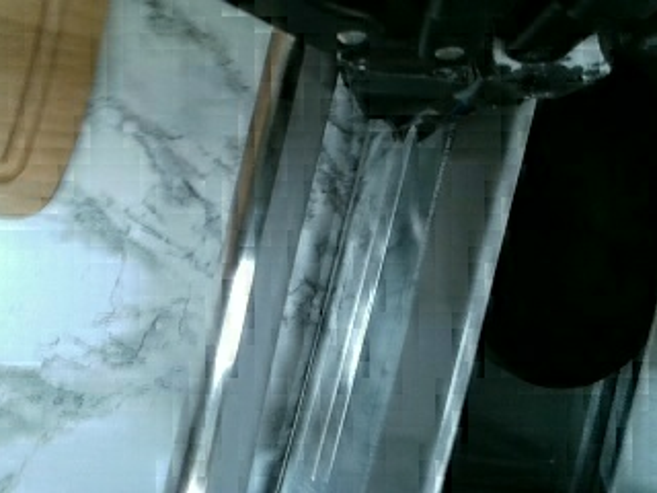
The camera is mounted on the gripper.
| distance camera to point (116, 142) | 30.0 cm. |
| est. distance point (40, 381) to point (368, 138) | 19.7 cm. |
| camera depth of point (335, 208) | 36.0 cm. |
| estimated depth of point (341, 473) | 30.9 cm. |
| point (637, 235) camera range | 33.8 cm. |
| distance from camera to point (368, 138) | 32.2 cm. |
